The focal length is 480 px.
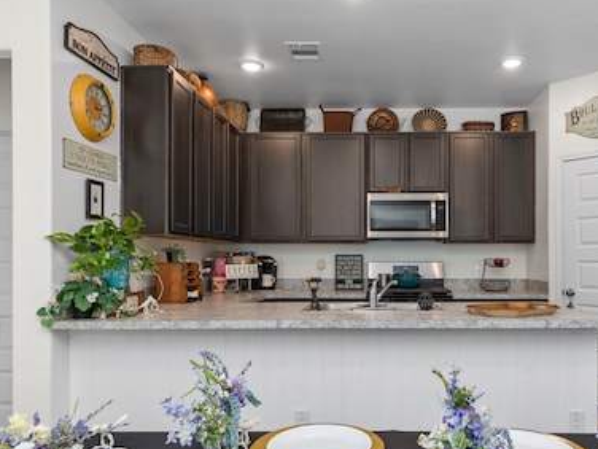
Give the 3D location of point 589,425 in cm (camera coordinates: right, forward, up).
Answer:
(133, 201, -92)

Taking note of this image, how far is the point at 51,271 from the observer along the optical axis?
2335 mm

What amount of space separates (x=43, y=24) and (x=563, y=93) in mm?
3463

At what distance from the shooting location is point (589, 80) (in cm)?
349

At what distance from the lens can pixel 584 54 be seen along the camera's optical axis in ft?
10.5

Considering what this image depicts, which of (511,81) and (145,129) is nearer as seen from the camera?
(145,129)

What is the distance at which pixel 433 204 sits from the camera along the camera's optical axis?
4072 millimetres

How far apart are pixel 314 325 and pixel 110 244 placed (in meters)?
1.02

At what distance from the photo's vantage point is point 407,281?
13.6ft

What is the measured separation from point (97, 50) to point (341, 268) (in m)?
2.64

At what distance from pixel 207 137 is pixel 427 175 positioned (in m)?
1.88

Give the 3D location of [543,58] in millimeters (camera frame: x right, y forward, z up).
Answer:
(1728, 3271, 1173)

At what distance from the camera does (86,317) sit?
93.2 inches

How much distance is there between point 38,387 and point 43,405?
80 mm

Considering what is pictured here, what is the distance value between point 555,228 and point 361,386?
7.96ft

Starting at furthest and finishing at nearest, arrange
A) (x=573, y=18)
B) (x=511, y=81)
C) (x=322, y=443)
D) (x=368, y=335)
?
1. (x=511, y=81)
2. (x=573, y=18)
3. (x=368, y=335)
4. (x=322, y=443)

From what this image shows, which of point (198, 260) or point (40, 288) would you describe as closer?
point (40, 288)

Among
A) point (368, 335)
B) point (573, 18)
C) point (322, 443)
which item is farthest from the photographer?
point (573, 18)

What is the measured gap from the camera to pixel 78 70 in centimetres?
259

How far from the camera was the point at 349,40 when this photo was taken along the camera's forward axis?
10.4 feet

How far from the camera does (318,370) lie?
2226 millimetres

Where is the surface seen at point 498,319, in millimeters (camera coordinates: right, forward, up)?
(887, 2020, -420)

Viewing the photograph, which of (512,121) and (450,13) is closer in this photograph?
(450,13)
